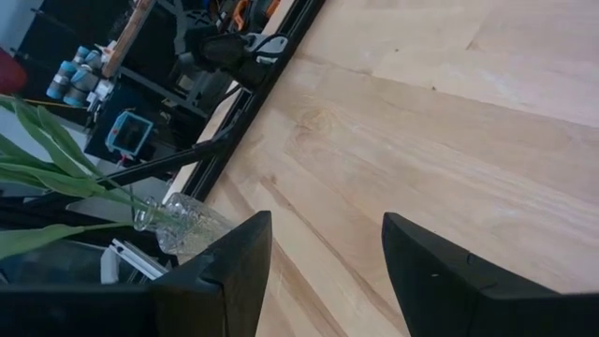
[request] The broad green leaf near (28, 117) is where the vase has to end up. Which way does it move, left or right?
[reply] Left.
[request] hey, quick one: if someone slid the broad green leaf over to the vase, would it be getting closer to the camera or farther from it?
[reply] Farther.
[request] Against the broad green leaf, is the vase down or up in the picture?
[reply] Down.
